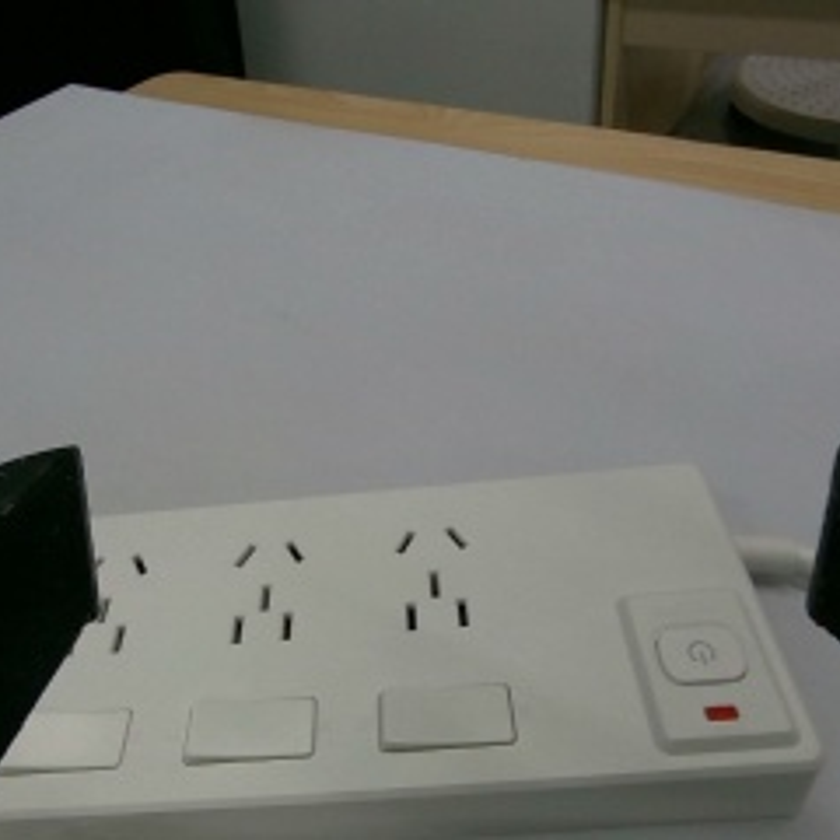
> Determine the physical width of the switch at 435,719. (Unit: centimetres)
About 1.2 centimetres
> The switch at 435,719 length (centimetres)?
About 2.9 centimetres
